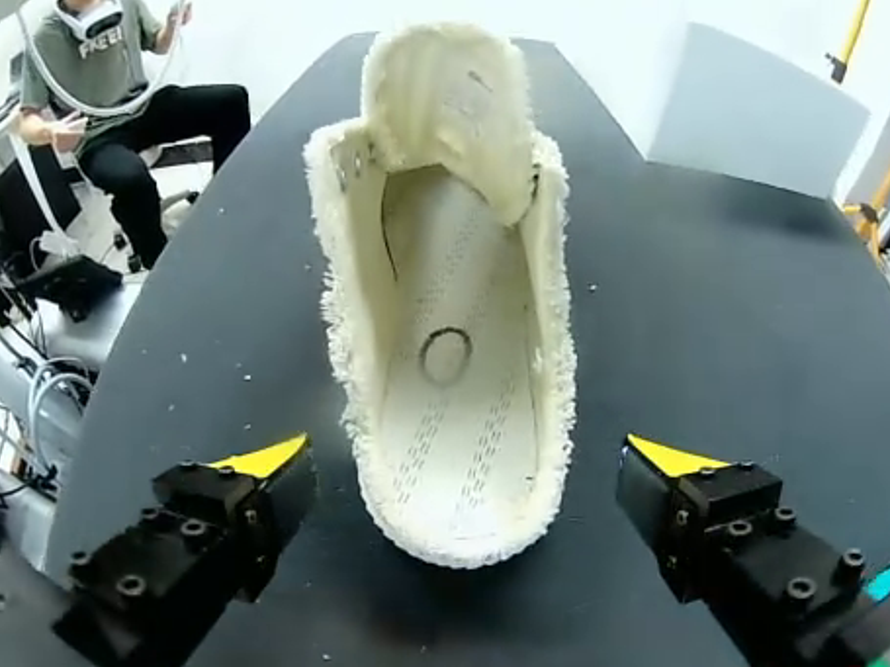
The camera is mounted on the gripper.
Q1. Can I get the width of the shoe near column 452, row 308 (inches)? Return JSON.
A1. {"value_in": 3.1}

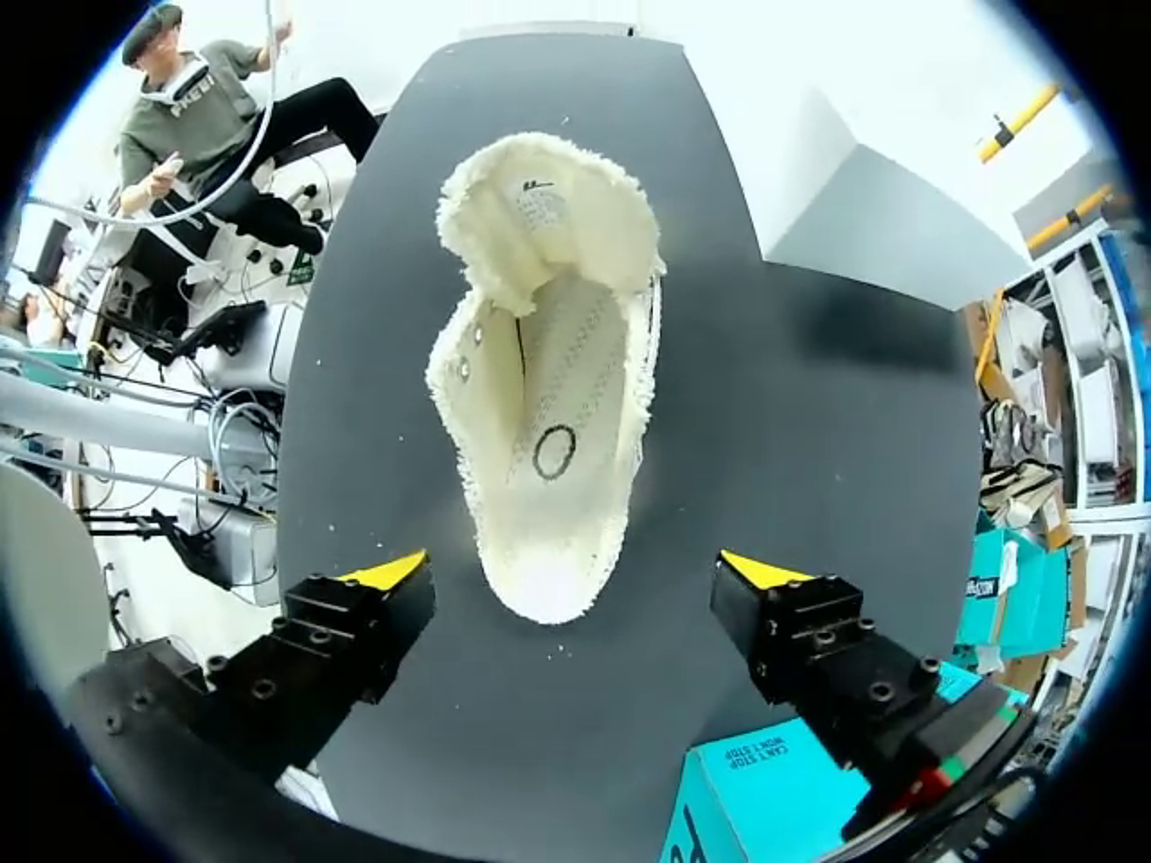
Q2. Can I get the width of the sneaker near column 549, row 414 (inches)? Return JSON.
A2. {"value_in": 3.3}

